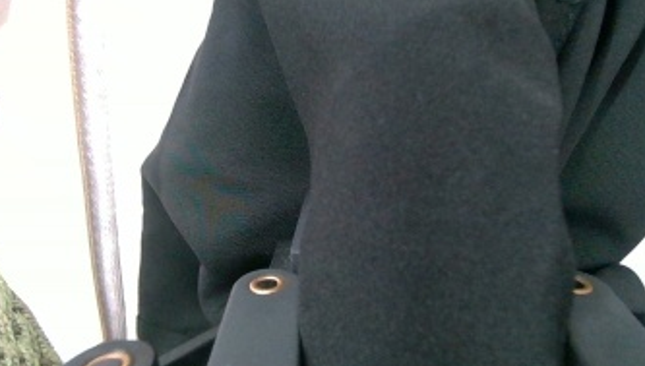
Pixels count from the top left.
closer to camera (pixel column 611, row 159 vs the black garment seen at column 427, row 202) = black garment seen at column 427, row 202
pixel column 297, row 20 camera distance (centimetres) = 8.5
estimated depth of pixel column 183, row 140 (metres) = 0.112
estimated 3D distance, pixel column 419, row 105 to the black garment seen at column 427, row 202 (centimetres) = 1.5
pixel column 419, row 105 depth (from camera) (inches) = 2.5
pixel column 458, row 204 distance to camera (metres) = 0.060
